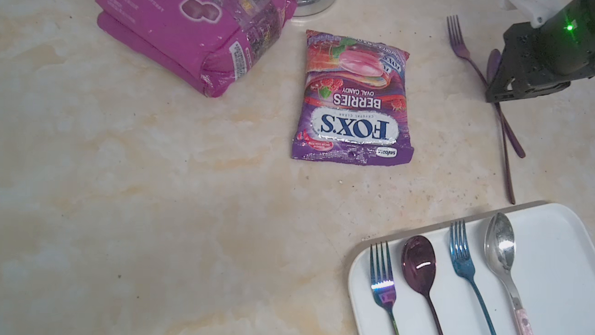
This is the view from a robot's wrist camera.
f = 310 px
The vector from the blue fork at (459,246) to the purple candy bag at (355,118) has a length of 17 centimeters.
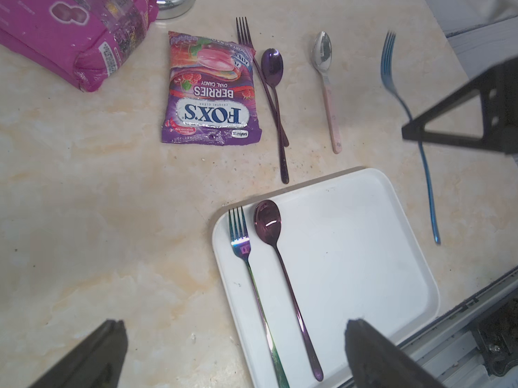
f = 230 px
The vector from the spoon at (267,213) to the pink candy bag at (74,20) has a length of 29 centimeters.
